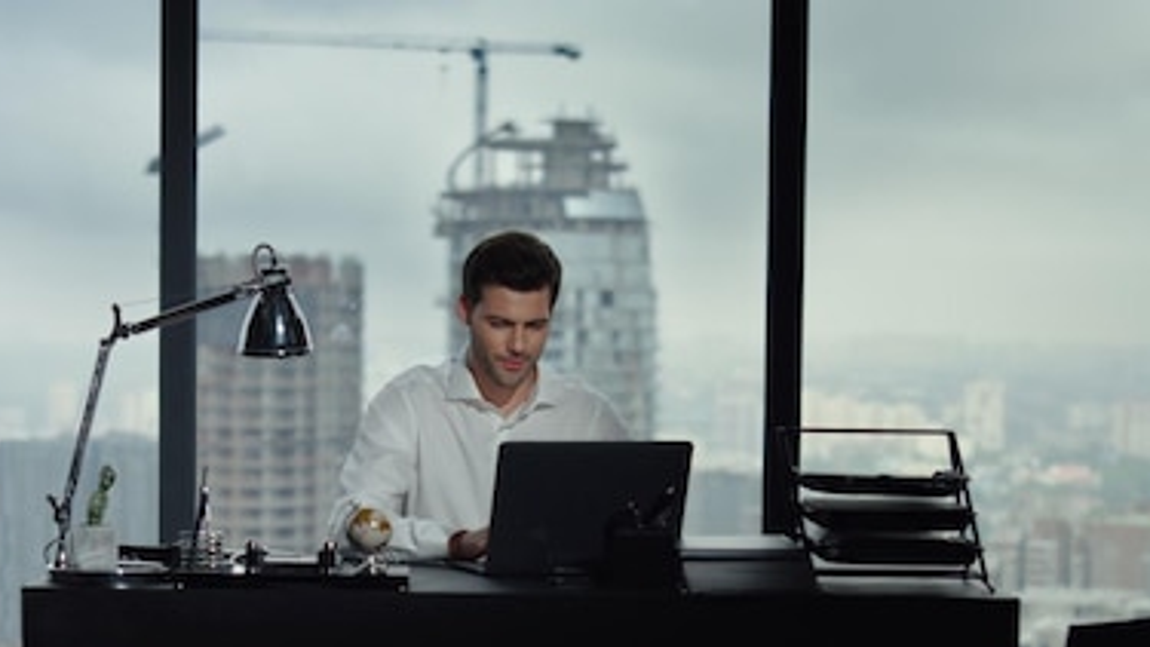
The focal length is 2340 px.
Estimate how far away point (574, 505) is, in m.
3.568
